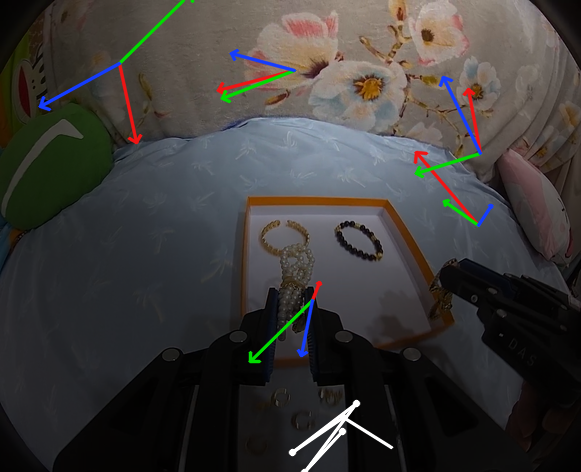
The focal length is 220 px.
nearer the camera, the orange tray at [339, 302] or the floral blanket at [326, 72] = orange tray
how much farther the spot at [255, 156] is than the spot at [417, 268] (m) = 0.152
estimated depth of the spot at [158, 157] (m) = 0.370
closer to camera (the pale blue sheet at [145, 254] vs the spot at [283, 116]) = pale blue sheet at [145, 254]
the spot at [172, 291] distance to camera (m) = 0.210
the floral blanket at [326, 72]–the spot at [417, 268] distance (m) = 0.395
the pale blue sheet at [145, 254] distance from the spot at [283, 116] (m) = 0.393
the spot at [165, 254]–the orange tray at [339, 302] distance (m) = 0.211
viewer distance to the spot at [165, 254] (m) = 0.243
